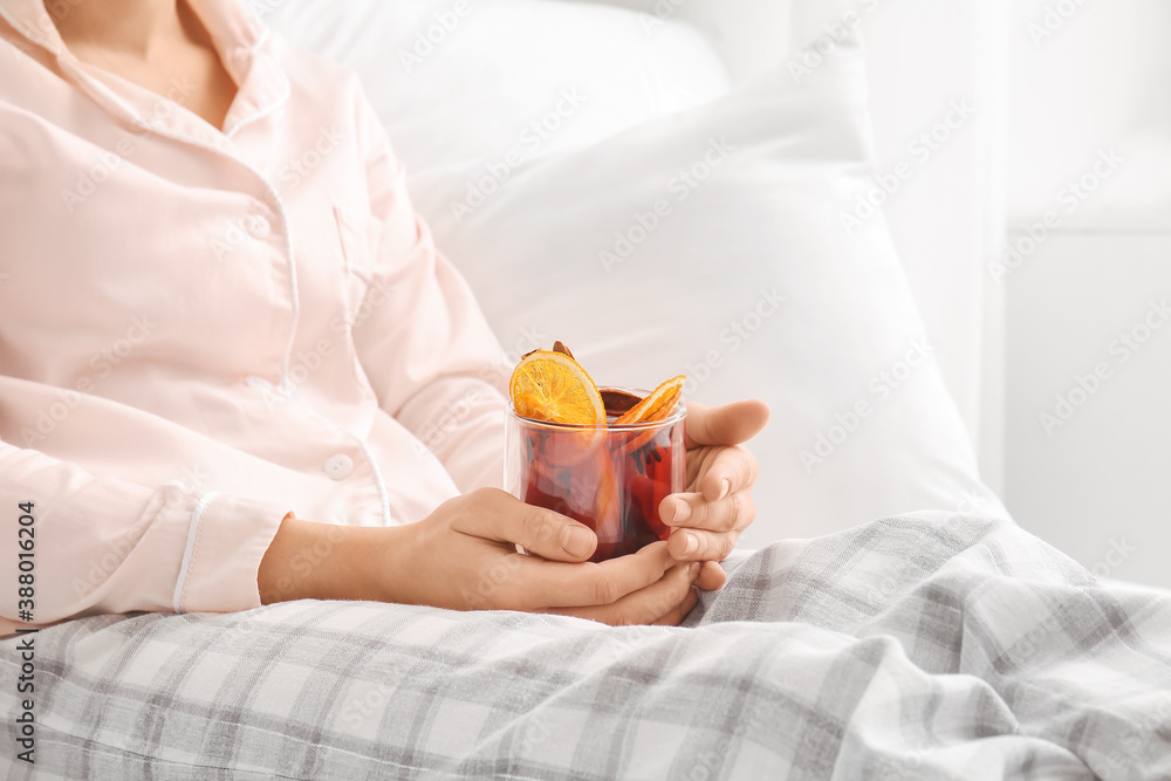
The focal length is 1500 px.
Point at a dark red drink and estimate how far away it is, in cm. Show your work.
Position in the image: (601, 474)
Opposite edges: (505, 458), (680, 488)
Apparent span = sqrt((680 - 505)^2 + (488 - 458)^2) = 178 px
True span ≈ 8.4 cm
Depth = focal length * true span / apparent span = 1500 * 8.4 / 178 = 70.8 cm
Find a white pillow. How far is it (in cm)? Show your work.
Position in the image: (730, 292)
Opposite edges: (435, 170), (1001, 512)
Apparent span = sqrt((1001 - 435)^2 + (512 - 170)^2) = 661 px
True span ≈ 44.1 cm
Depth = focal length * true span / apparent span = 1500 * 44.1 / 661 = 100.1 cm
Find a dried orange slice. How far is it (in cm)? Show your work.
Position in the image: (555, 390)
Opposite edges: (513, 370), (604, 413)
Apparent span = sqrt((604 - 513)^2 + (413 - 370)^2) = 101 px
True span ≈ 4.7 cm
Depth = focal length * true span / apparent span = 1500 * 4.7 / 101 = 69.8 cm
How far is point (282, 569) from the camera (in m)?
0.744
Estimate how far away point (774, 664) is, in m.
0.590
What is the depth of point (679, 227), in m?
1.001
